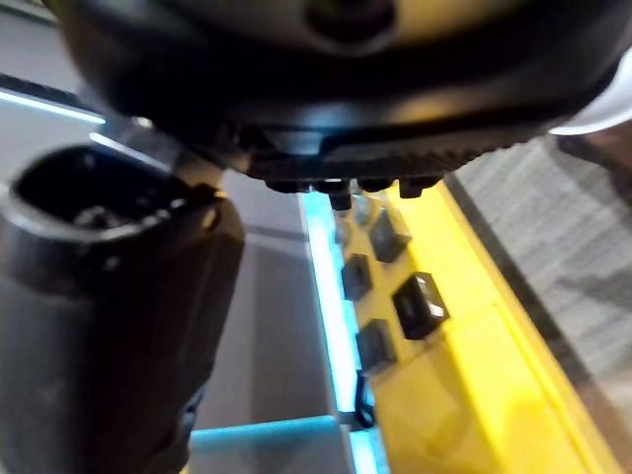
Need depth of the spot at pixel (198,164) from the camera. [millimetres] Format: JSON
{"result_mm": 64}
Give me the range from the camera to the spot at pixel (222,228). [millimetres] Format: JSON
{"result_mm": 73}
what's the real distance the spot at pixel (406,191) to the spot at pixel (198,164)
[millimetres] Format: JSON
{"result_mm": 75}
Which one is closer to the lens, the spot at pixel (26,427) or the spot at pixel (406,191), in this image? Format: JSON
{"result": "spot at pixel (26,427)"}
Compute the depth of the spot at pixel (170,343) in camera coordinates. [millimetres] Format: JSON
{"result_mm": 67}
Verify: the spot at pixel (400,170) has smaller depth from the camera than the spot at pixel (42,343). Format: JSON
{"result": false}
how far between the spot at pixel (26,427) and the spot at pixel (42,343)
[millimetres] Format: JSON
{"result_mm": 21}
